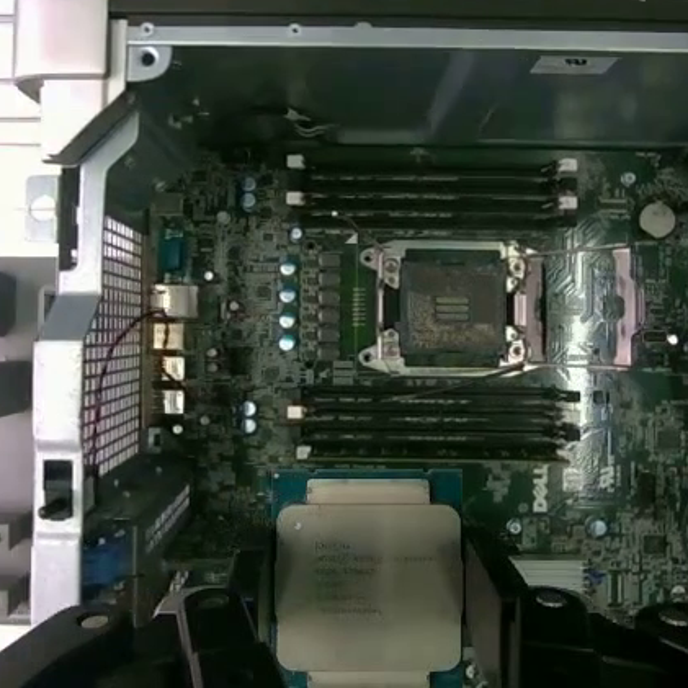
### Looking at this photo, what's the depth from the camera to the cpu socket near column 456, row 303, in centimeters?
36.1 cm

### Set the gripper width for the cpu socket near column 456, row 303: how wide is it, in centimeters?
8.8 cm

